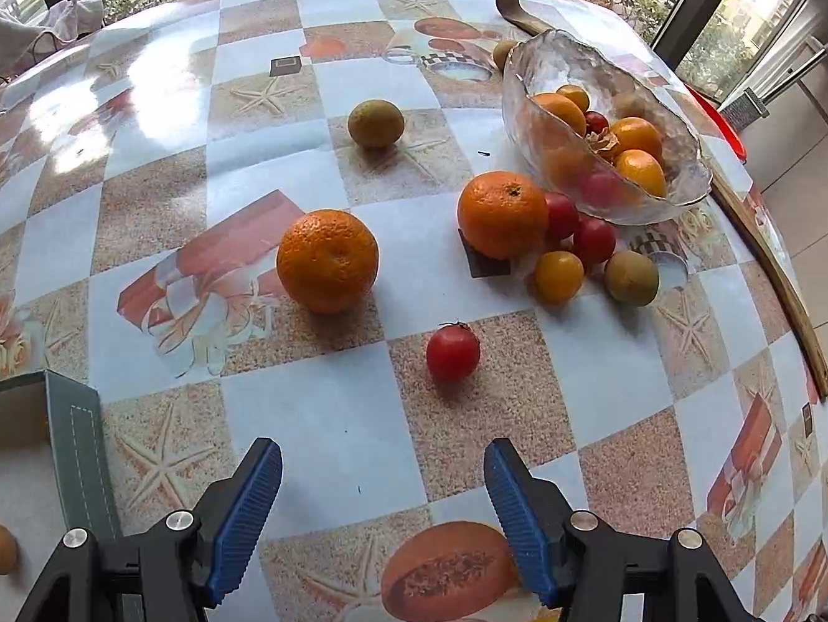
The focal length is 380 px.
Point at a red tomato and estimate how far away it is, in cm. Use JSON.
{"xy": [452, 347], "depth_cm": 13.2}
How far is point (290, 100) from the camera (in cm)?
18.3
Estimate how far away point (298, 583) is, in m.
0.12
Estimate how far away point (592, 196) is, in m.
0.14
